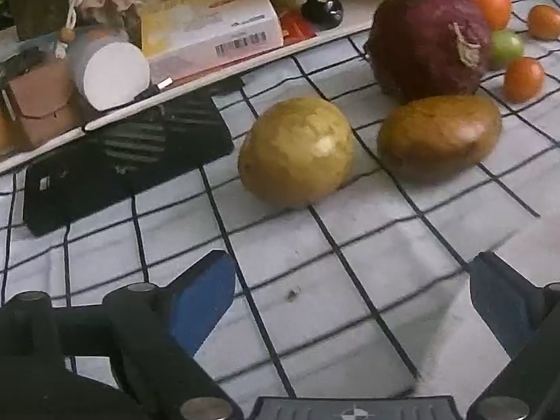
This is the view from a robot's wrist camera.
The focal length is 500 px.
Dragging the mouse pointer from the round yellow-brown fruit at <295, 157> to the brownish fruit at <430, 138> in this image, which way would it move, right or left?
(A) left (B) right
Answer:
B
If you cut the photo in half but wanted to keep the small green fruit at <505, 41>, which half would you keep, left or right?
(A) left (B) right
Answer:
B
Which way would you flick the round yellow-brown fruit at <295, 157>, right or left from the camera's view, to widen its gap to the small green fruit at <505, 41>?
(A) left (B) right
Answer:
A
